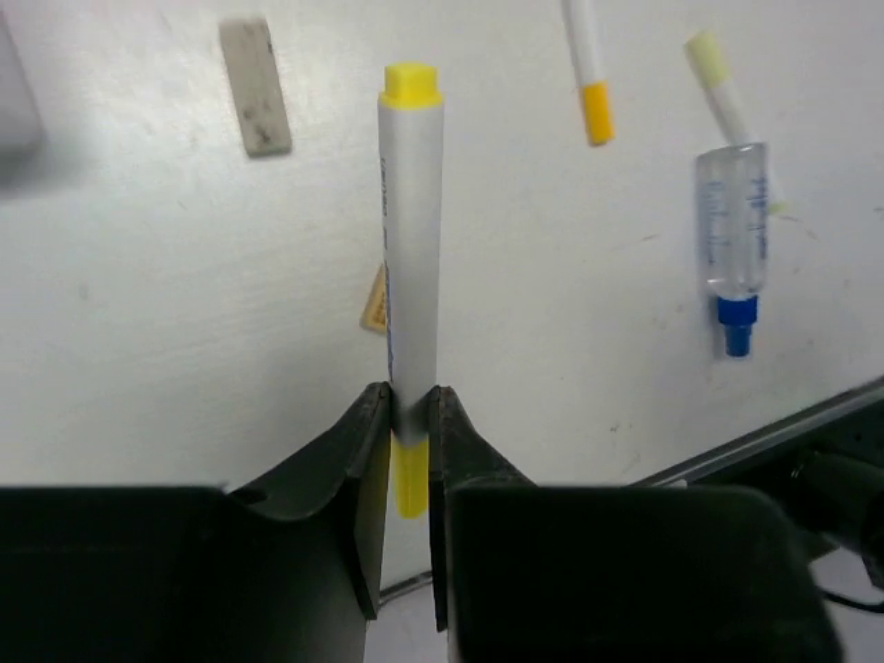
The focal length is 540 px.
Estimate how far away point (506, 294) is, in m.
0.304
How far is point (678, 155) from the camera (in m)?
0.322
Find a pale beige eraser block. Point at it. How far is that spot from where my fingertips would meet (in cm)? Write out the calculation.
Where the fingertips would meet: at (412, 397), depth ≈ 14.9 cm
Pale beige eraser block: at (246, 44), depth ≈ 23.2 cm
Forward = object depth − fingertip depth = 23.2 − 14.9 = 8.3 cm
Right of the fingertips ≈ -7.5 cm
Down from the fingertips ≈ -14.3 cm
Total distance = √(forward² + right² + down²) = √(8.3² + (-7.5)² + (-14.3)²) = 18.2 cm
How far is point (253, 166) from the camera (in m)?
0.252
